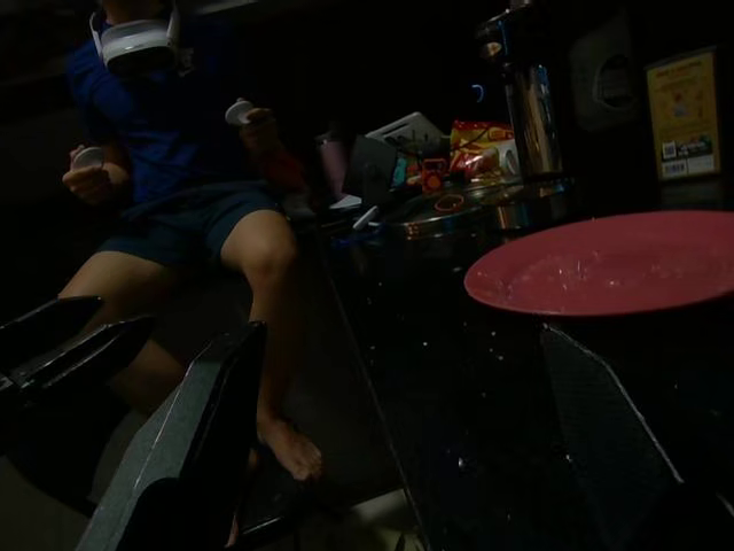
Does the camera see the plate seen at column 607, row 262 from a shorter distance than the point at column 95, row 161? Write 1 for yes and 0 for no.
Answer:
1
